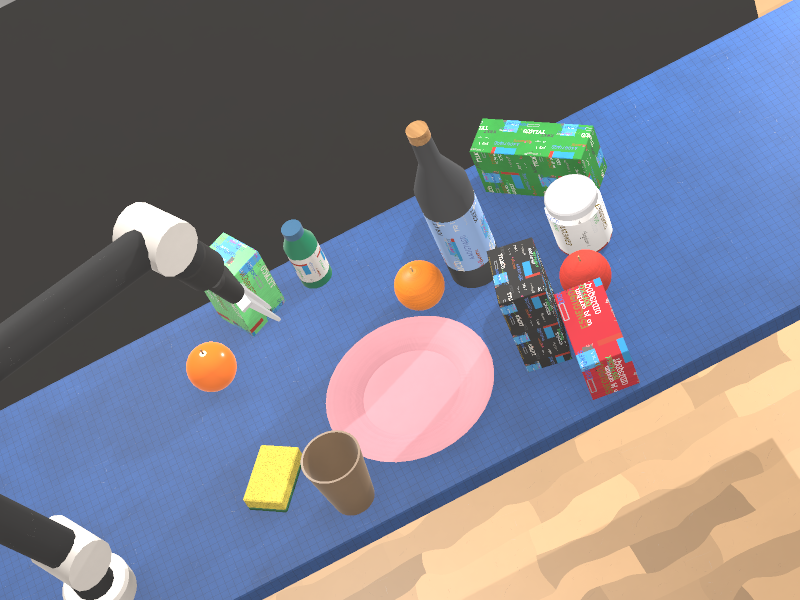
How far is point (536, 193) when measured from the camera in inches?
117.25

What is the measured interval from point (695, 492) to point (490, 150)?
0.830 m

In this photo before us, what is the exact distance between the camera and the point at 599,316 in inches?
107.35

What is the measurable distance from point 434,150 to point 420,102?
1.865 ft

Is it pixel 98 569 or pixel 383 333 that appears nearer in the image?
pixel 98 569

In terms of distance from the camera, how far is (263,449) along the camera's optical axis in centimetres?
282.2

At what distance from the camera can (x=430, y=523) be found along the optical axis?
3575 millimetres

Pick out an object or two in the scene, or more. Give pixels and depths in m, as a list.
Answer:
- plate (411, 388): 2.838 m

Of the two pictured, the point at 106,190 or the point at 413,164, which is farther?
the point at 413,164

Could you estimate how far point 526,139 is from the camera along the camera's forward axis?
292.8cm

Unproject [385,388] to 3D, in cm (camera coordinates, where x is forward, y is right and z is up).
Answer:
(285.2, -2.0, -12.2)

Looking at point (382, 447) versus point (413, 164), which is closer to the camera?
point (382, 447)

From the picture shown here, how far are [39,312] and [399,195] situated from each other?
104.0 cm

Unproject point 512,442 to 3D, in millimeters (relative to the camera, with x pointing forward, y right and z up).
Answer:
(2740, 149, -189)

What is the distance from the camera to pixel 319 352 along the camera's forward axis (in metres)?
2.930

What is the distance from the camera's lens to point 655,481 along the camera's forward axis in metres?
3.492

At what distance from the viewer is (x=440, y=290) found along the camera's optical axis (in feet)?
9.472

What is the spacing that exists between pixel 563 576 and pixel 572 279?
0.800m
